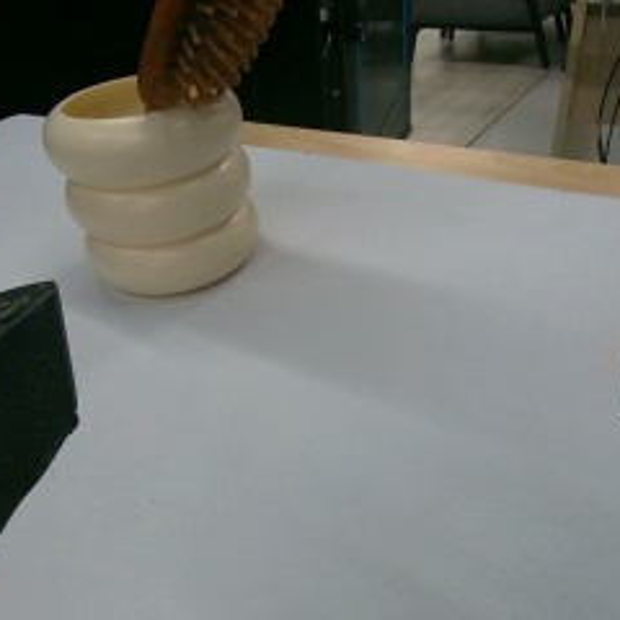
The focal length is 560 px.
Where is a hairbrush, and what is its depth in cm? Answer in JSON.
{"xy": [202, 45], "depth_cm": 24.7}
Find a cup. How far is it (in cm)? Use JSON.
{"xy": [153, 184], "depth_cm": 27.6}
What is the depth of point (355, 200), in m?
0.39
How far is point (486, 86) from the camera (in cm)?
284.6
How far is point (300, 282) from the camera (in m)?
0.32
